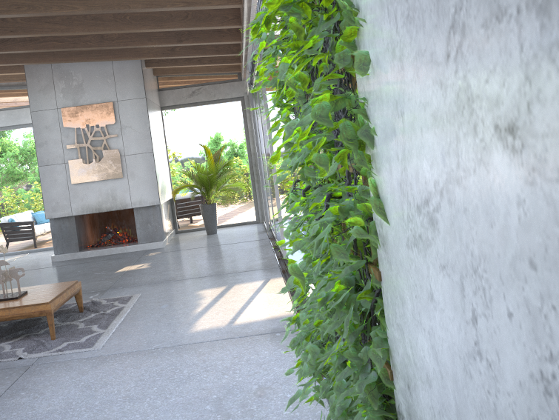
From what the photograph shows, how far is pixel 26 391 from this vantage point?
14.8 feet

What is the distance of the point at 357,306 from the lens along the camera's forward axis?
1.50 m

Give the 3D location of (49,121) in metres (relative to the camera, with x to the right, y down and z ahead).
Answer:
(-4.06, -1.55, 11.39)

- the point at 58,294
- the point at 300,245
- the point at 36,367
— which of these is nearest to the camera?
the point at 300,245

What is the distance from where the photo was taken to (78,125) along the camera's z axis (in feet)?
37.3

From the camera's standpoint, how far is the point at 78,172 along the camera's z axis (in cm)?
1145

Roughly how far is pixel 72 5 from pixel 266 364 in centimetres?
491

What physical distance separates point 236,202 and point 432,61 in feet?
42.9

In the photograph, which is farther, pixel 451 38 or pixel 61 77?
pixel 61 77

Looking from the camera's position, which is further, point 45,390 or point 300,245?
point 45,390

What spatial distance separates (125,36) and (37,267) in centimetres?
425

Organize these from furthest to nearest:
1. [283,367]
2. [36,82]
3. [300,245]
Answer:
1. [36,82]
2. [283,367]
3. [300,245]

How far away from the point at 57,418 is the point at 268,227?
27.0ft

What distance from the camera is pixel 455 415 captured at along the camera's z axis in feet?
3.09

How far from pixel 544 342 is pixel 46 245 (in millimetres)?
14054

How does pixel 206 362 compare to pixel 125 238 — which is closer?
pixel 206 362

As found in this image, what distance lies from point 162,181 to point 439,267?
38.3 feet

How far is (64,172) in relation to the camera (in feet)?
37.7

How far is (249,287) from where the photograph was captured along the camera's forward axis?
7.21 m

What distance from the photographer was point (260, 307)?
20.2ft

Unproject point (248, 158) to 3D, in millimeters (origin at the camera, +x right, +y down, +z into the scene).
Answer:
(-655, -1075, 13755)

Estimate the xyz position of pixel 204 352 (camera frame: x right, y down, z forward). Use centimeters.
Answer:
(-56, 106, 495)

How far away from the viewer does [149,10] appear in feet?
24.2
